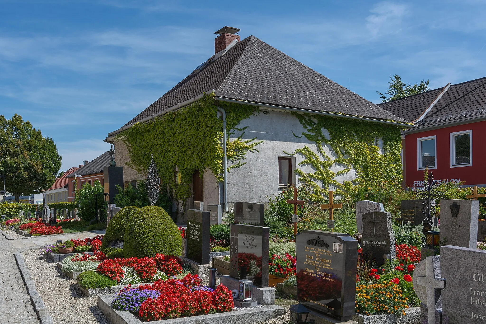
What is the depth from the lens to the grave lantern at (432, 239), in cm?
791.4
